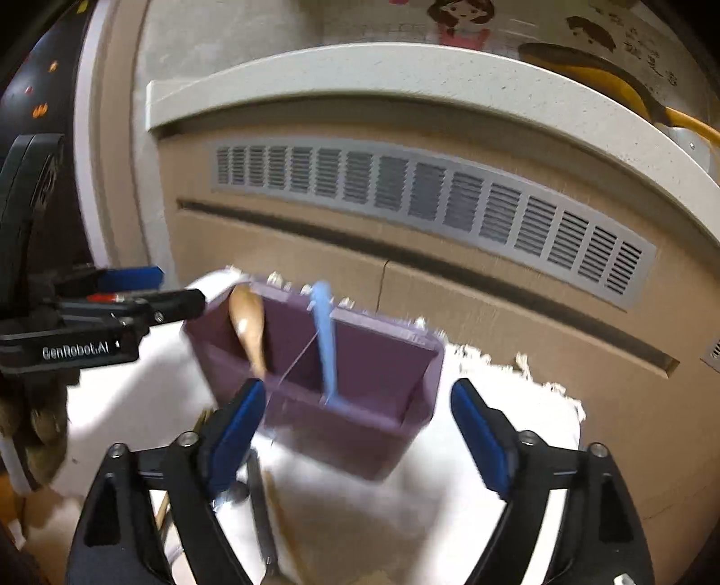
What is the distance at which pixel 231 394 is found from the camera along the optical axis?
0.649 ft

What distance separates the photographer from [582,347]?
0.243 m

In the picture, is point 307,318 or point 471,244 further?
point 471,244

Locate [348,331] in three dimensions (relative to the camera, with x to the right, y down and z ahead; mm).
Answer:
(-9, 21, 217)

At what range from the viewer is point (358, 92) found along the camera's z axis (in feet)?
0.668

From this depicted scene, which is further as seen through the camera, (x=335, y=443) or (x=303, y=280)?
(x=303, y=280)

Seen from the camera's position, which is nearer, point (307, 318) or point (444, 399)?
point (307, 318)

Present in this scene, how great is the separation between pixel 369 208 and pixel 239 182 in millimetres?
207

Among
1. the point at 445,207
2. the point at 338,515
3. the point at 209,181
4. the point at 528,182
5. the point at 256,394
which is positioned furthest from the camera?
the point at 209,181

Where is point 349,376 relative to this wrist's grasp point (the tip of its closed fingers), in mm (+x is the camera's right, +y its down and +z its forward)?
(-10, 26, 109)

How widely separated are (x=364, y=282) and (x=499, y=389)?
0.688 feet

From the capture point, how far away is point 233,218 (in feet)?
1.305

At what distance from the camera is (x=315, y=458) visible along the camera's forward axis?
0.208 metres

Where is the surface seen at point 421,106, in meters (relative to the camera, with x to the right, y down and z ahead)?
(0.059, -0.187, 0.207)

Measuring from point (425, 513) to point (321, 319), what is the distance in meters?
0.185

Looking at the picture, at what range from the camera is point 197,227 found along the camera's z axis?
441mm

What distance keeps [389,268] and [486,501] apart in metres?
0.269

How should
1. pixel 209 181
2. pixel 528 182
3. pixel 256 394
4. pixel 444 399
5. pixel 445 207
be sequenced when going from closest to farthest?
pixel 256 394 → pixel 528 182 → pixel 445 207 → pixel 444 399 → pixel 209 181

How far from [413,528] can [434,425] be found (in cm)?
10.8

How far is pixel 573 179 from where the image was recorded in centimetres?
17.5

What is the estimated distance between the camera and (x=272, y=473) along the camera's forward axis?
0.646ft

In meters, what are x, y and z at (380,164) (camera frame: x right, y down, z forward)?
(0.021, -0.143, 0.256)

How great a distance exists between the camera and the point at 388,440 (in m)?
0.150

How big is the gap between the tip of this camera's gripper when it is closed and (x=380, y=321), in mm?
91

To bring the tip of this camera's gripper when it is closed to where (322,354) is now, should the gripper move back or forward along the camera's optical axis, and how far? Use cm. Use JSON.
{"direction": "forward", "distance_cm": 8.6}

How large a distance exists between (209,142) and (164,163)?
0.175m

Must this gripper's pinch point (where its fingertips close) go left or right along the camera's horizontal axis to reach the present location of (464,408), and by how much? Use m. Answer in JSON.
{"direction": "right", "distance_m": 0.039}
